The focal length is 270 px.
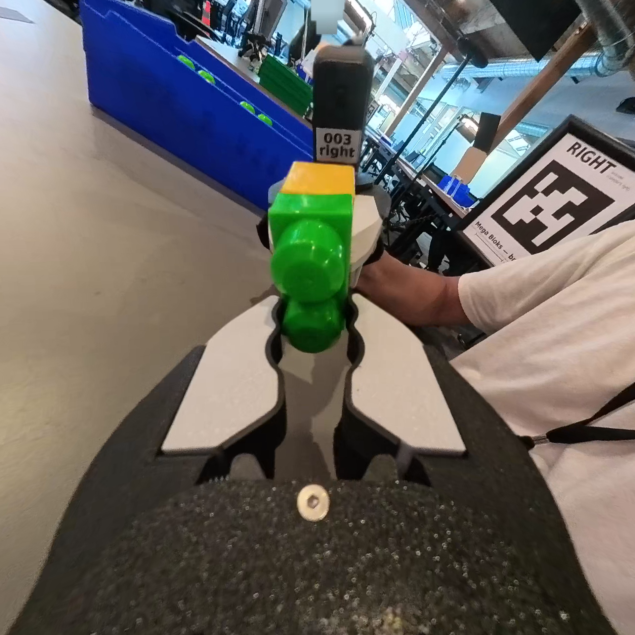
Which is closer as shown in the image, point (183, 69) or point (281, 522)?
point (281, 522)

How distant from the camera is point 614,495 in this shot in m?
0.246

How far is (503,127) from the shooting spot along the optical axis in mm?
3377

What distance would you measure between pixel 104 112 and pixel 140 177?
136 millimetres

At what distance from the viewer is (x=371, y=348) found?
3.61 inches

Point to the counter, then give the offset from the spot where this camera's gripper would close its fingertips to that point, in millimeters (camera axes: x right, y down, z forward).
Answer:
[103, 275], offset (-154, -21, 49)

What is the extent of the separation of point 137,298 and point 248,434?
0.179m

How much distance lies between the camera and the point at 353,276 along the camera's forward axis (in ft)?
0.655

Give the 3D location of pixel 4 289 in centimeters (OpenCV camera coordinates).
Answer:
(-17.9, -1.6, 15.3)

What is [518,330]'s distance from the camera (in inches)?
15.02

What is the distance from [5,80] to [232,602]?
47.8 centimetres

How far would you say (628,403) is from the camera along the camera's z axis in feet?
0.897

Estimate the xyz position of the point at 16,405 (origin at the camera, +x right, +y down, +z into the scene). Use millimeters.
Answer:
(-142, 41, 125)

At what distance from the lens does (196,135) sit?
0.342 metres

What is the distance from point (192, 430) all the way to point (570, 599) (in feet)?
0.249

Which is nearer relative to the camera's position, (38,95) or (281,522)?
(281,522)

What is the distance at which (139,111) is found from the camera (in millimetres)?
331

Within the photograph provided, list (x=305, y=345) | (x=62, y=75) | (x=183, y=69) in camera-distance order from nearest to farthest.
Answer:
(x=305, y=345) → (x=183, y=69) → (x=62, y=75)
